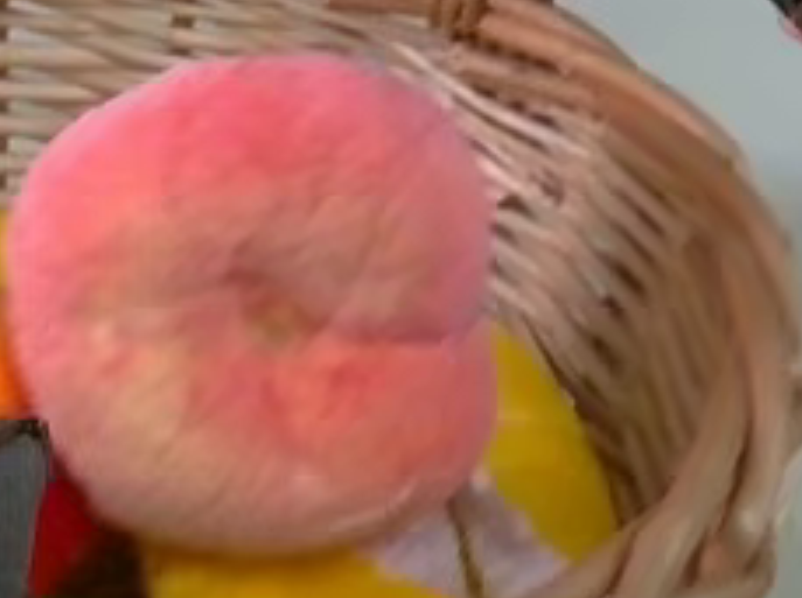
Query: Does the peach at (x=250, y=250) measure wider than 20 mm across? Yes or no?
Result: Yes.
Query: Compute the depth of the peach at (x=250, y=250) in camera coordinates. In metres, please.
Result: 0.158
